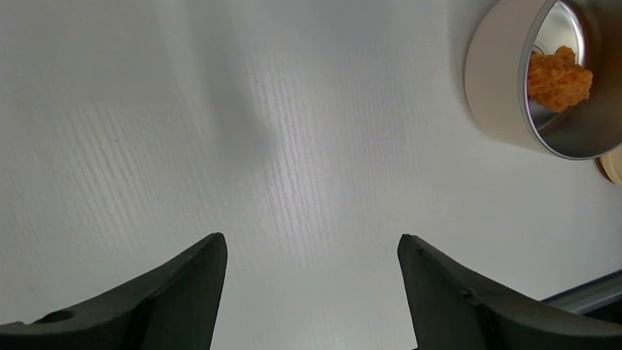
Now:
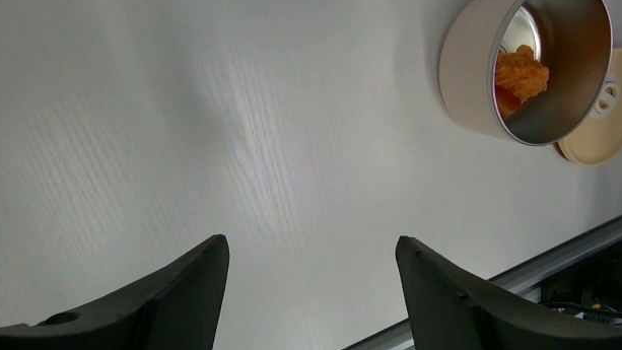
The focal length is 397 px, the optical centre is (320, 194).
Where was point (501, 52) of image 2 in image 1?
[537, 53]
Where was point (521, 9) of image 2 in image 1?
[561, 5]
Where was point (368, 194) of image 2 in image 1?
[380, 206]
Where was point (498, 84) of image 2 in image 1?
[532, 88]
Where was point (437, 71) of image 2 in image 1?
[463, 73]
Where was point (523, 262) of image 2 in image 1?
[556, 294]
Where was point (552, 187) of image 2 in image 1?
[593, 211]
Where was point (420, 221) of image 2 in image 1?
[438, 240]
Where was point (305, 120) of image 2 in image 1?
[311, 120]
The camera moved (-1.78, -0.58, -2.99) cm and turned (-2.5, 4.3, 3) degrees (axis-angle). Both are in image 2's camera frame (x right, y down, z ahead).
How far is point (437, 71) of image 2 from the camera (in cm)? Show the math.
Same point in image 1: (463, 73)
Lens distortion: small
Corrected for the turn = (463, 73) rotated by (2.5, -4.3, -3) degrees = (425, 50)
Parallax in y = 50 - 71 = -21 px
Pixels from centre = 50 - 194 = -144 px
Depth = (focal length * move down - pixels from centre * move ahead) / parallax = (397 * (-0.58) - (-144) * (-2.99)) / (-21) = (-230.26 - 430.56) / (-21) = -660.82 / (-21) = 31.5 cm
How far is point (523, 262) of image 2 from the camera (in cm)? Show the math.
Same point in image 1: (556, 294)
Lens distortion: small
Corrected for the turn = (556, 294) rotated by (2.5, -4.3, -3) degrees = (520, 261)
Parallax in x = 520 - 523 = -3 px, too small to triangulate
Estimated depth ≈ 43.1 cm
